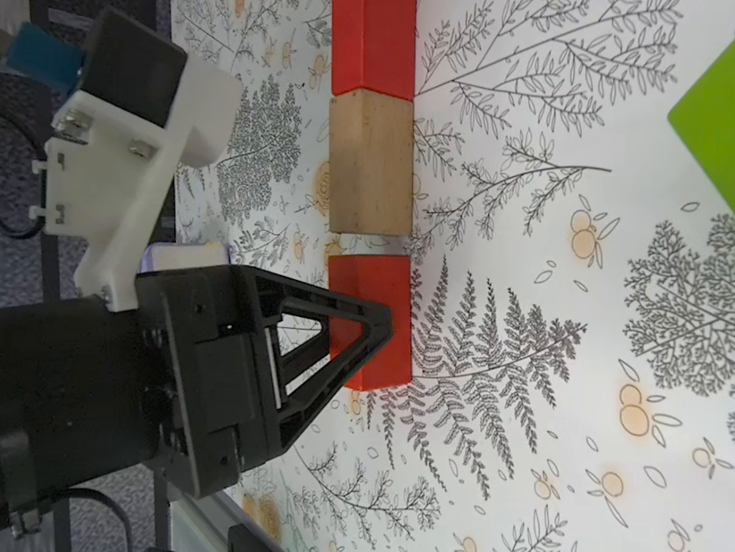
Taking depth into account, point (575,83) and point (62,152) are 6.9 in apart.
Point (233,246) is at a depth of 18.6 in.
Along the camera's viewing axis, point (575,83) is 7.3 in out.
From the viewpoint of this photo, point (456,195) is 9.5 in away.
